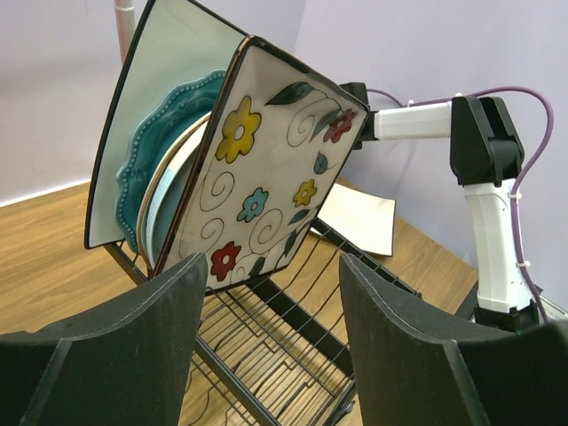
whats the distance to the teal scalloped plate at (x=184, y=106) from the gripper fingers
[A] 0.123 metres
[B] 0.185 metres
B
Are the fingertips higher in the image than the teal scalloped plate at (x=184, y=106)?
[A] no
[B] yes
A
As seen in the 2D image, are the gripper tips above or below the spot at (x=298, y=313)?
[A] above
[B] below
A
